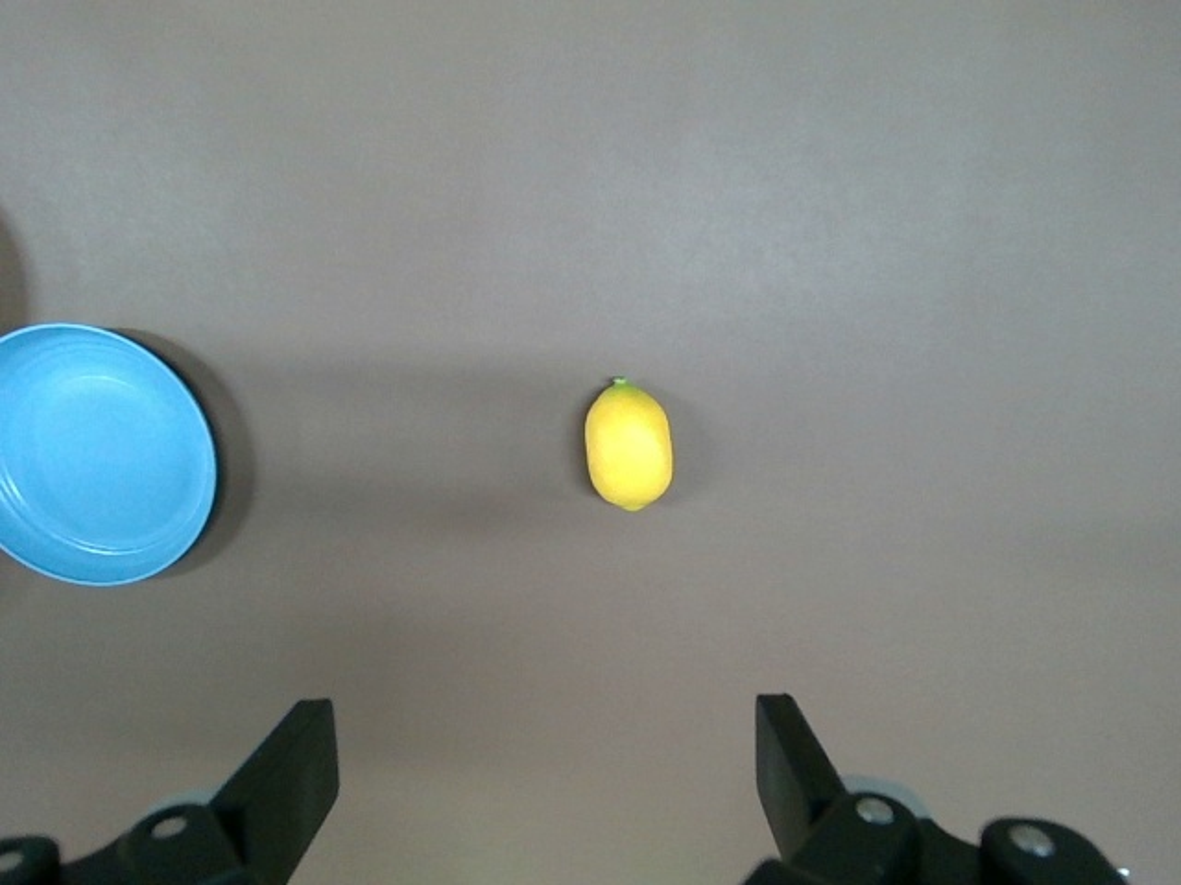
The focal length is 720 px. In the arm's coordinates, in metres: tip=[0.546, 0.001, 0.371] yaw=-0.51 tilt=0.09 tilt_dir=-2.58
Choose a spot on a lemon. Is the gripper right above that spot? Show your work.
Lemon: at (630, 441)
Spot straight below the gripper: (594, 441)
Gap right in the image ~ 0.024 m
Gap up in the image ~ 0.002 m
Image right, in the arm's axes = (cos(yaw), sin(yaw)) = (cos(-0.51), sin(-0.51)) = (0.873, -0.488)
Image up, in the arm's axes = (-sin(yaw), cos(yaw)) = (0.488, 0.873)
Move = gap right * image right + gap up * image up = 0.024 * (0.873, -0.488) + 0.002 * (0.488, 0.873) = (0.022, -0.010) m
Target = tip + move = (0.546, 0.001) + (0.022, -0.010) = (0.568, -0.009) m
Distance to move = sqrt(0.022**2 + (-0.010)**2) = 0.024 m
Lined up (within 0.02 m)? 0.024 >= 0.02, so no
